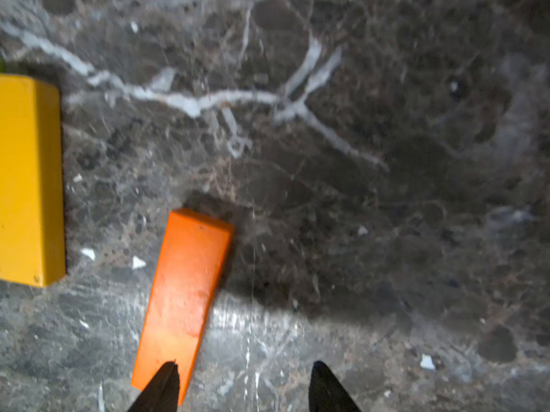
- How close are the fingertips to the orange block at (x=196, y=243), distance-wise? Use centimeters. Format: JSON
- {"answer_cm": 5.1}
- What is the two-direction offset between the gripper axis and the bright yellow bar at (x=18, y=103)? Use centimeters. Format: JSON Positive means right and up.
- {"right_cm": -9.9, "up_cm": 8.4}
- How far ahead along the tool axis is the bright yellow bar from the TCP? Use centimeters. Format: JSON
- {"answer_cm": 5.8}
